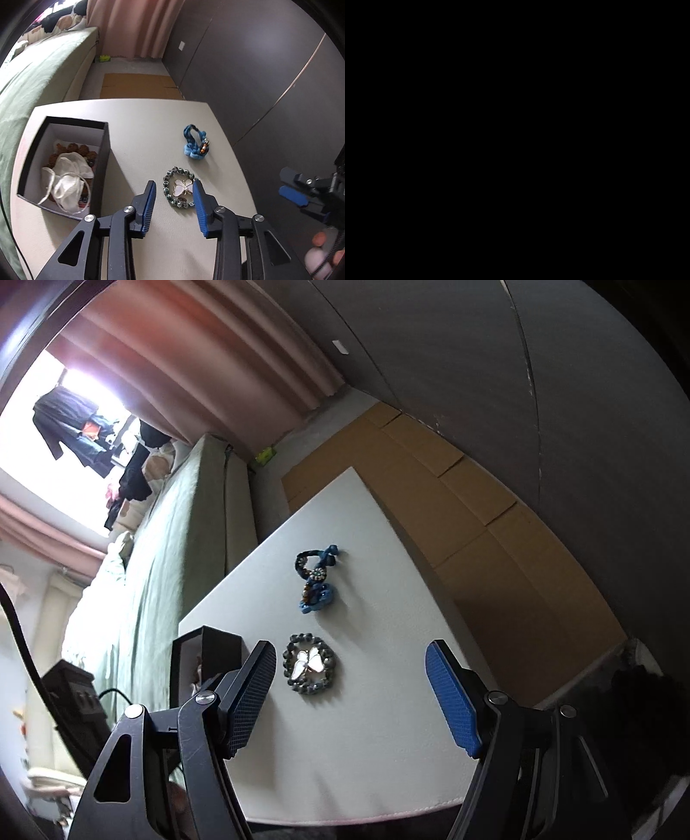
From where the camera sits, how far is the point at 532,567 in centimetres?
53.4

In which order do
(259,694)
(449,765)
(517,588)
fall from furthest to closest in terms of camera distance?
1. (517,588)
2. (449,765)
3. (259,694)

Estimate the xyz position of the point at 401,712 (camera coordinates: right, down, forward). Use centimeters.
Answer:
(4.1, 10.5, 18.2)

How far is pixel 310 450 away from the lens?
1.291 m

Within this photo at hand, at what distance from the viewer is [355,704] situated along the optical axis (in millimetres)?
207

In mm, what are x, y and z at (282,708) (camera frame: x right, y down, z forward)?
(-69, 138, 247)

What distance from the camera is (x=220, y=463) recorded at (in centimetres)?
114.7

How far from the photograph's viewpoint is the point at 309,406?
1364 millimetres

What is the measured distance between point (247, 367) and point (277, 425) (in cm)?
43.9

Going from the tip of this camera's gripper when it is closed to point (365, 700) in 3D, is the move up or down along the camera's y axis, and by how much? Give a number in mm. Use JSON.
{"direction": "down", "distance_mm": 66}

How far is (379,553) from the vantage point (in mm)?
247

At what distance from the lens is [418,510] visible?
0.782 metres

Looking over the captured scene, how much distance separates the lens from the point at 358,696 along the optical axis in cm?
20.9

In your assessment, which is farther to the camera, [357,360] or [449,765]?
[357,360]

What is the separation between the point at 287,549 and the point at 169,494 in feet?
3.854

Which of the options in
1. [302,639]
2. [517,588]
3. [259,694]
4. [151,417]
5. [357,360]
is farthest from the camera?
[151,417]

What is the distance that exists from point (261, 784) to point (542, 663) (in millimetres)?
574

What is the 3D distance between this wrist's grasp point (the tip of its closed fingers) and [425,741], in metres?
0.107

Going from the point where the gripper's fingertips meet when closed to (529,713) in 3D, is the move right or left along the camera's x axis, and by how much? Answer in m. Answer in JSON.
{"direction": "right", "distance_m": 0.060}

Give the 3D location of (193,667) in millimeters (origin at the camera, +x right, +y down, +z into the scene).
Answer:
(-230, 137, 332)

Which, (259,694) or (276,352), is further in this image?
(276,352)

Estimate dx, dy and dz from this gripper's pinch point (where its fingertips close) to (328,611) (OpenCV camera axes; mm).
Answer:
(-21, -2, 131)

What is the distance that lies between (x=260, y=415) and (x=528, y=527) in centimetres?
147.9

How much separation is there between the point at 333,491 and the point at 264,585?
14.9 cm

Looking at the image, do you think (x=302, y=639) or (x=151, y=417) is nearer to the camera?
(x=302, y=639)

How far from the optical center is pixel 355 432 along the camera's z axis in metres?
1.135

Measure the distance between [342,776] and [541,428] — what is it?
58.3 cm
